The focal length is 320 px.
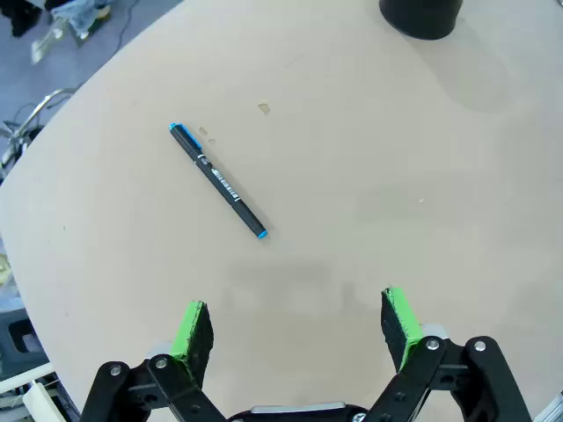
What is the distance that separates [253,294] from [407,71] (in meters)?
0.233

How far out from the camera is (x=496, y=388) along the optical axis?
6.7cm

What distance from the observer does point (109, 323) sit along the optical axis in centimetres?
26.8

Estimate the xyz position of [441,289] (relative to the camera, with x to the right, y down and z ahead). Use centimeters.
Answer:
(12.6, 5.8, 22.5)

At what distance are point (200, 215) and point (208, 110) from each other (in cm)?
9.6

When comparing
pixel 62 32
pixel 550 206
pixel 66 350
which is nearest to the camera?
pixel 550 206

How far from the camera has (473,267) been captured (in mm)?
222

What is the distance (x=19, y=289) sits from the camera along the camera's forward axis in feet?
0.969

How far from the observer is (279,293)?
0.246m

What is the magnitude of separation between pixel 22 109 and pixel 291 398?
2.268m

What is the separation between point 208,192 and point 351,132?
0.423 feet

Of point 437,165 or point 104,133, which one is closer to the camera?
point 437,165

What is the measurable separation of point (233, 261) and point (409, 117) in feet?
0.619

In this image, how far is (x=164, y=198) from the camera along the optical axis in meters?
0.271

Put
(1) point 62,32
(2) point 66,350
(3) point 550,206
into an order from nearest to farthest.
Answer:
(3) point 550,206, (2) point 66,350, (1) point 62,32

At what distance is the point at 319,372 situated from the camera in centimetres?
23.3

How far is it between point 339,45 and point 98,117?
259mm

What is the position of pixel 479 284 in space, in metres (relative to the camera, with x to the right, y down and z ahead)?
(0.161, 0.056, 0.219)

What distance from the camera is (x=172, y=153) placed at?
27.5 centimetres

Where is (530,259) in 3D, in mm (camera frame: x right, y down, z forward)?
(213, 38, 213)

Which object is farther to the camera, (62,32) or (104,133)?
(62,32)

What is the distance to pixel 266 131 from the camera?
0.262m

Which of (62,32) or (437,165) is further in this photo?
(62,32)
